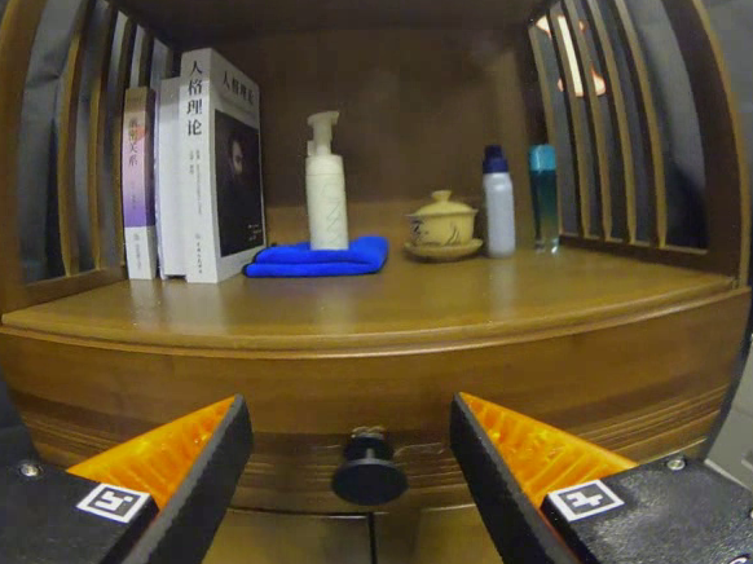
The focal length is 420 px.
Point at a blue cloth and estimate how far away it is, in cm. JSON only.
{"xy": [318, 260], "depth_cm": 39.9}
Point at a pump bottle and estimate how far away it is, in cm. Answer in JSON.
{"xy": [325, 186], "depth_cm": 45.0}
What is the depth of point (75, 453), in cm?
20.7
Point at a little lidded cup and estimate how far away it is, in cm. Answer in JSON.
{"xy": [443, 224], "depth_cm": 43.6}
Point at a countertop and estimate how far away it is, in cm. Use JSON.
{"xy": [415, 303], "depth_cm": 26.7}
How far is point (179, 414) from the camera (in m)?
0.201
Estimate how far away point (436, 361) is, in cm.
19.5
